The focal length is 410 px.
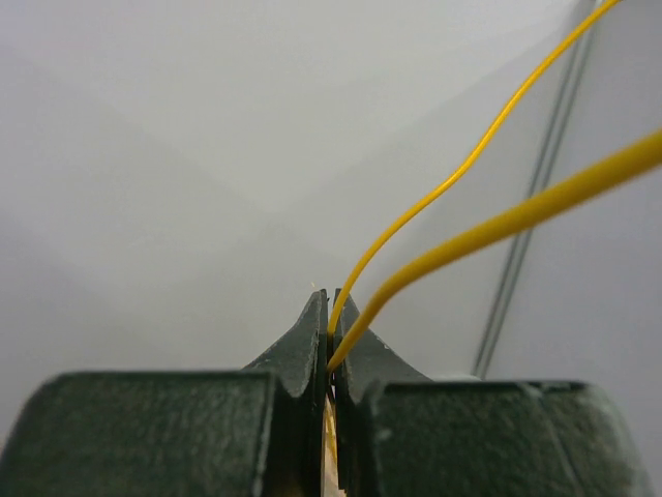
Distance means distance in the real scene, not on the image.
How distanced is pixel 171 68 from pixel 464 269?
0.658 meters

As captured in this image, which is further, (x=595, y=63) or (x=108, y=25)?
(x=595, y=63)

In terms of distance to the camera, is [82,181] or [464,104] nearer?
[82,181]

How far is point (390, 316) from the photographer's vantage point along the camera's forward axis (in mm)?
823

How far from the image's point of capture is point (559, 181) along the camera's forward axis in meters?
0.816

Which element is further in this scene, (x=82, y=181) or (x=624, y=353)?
(x=624, y=353)

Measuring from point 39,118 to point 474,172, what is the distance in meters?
0.688

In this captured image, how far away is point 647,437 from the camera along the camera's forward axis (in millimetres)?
686

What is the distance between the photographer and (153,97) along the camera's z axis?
511 millimetres

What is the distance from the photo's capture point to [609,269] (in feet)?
2.403

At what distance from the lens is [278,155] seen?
607mm

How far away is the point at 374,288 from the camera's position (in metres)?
0.779

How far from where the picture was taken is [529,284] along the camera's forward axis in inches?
34.79

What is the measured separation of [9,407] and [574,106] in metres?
1.076

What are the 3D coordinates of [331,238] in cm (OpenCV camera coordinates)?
(-0.9, -1.9, 69.7)

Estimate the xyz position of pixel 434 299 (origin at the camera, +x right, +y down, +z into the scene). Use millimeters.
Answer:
(208, 105, 859)

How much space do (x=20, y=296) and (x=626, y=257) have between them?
0.945 metres
